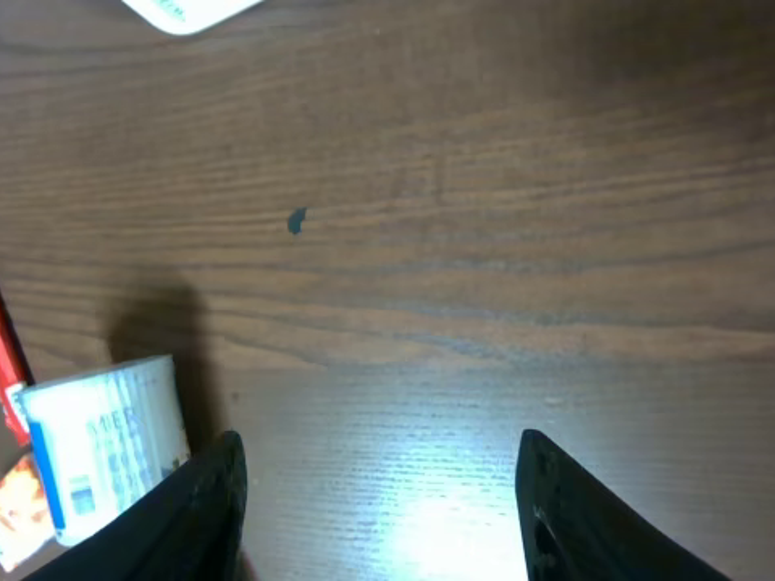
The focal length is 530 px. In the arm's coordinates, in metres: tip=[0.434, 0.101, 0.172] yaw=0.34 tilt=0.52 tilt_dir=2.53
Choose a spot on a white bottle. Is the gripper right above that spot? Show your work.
White bottle: pixel (176, 23)
Where the gripper would land: (490, 353)
Gap right in the picture: about -0.174 m
Gap up in the picture: about 0.185 m
Picture right, in the arm's axes = (cos(yaw), sin(yaw)) = (cos(0.34), sin(0.34)) = (0.943, 0.333)
Picture up, in the arm's axes = (-sin(yaw), cos(yaw)) = (-0.333, 0.943)
Move = gap right * picture right + gap up * picture up = -0.174 * (0.943, 0.333) + 0.185 * (-0.333, 0.943) = (-0.226, 0.117) m
New position = tip + move = (0.434, 0.101) + (-0.226, 0.117) = (0.208, 0.218) m
Length of the move = sqrt((-0.226)^2 + 0.117^2) = 0.254 m
Lined up (within 0.02 m)? 0.254 >= 0.02, so no
